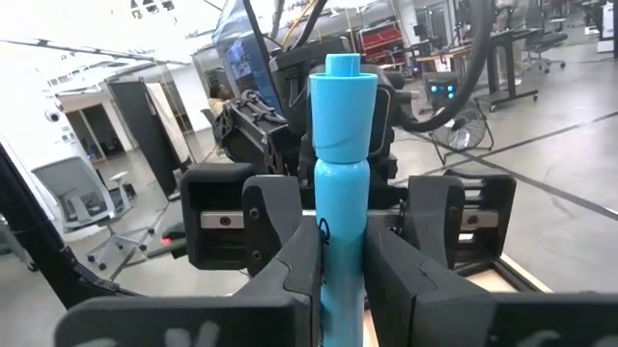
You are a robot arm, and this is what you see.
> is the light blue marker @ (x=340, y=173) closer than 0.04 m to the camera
No.
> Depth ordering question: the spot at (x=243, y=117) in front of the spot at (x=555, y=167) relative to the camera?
Yes.
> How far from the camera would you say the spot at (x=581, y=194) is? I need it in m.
2.1 m.
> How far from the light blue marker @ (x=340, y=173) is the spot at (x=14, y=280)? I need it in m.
4.4 m.
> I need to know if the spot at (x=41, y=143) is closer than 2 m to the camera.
No.
